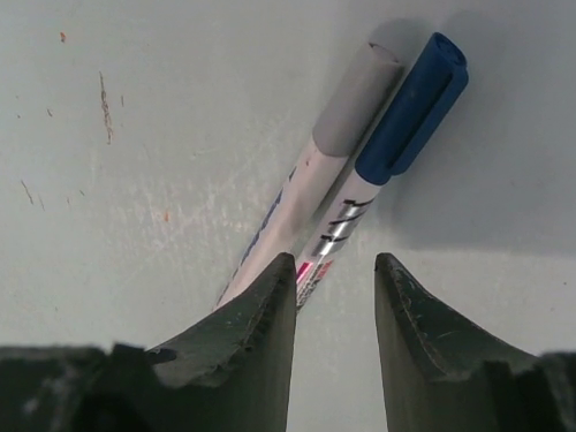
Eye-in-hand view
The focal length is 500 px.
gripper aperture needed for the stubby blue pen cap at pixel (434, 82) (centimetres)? About 1.3 centimeters across.
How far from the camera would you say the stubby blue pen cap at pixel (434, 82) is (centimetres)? The stubby blue pen cap at pixel (434, 82) sits about 12.1 centimeters away.
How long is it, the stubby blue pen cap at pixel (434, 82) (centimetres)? Approximately 4.1 centimeters.
